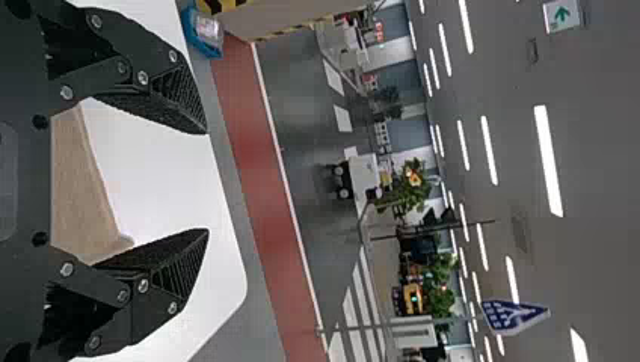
What's the as-the-crow-flies distance from the surface at (196, 36) to the surface at (509, 264) in m? Number only.

6.55

Checking: how far is the surface at (215, 344) from the surface at (498, 252) in m? Number only.

6.67

Tell me the distance from the viewpoint to the surface at (196, 36). I need it in m. Number only.

2.02

Give an estimate of the distance between the surface at (331, 46) and the surface at (554, 186). I need it in m. Number only.

4.84

Would you say the surface at (498, 252) is behind the surface at (215, 344), depth-wise, from the camera's view? Yes or no?

Yes.

Give the depth of the surface at (509, 264) relative to the camera. I need it in m. Number only.

6.24

